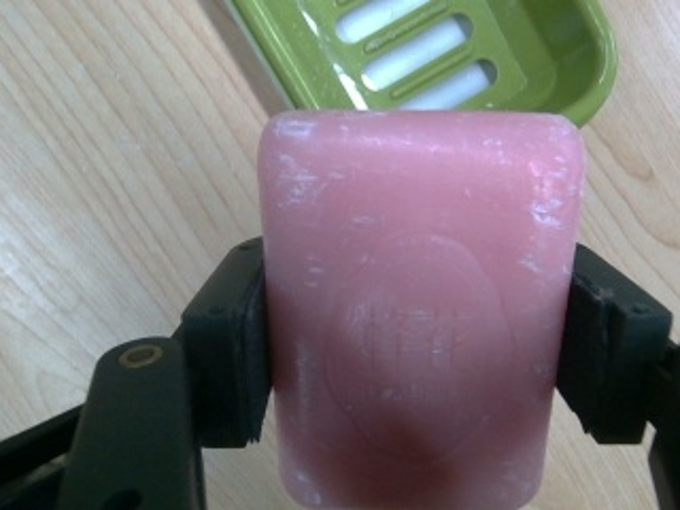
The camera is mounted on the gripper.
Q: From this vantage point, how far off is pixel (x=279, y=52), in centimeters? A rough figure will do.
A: 12 cm
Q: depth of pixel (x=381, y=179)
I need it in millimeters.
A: 69 mm
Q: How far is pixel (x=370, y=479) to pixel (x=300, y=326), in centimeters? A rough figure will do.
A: 3 cm
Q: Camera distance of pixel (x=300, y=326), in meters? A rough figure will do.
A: 0.08 m
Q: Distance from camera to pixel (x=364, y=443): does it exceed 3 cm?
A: yes
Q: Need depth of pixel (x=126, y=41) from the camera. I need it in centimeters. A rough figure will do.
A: 16 cm
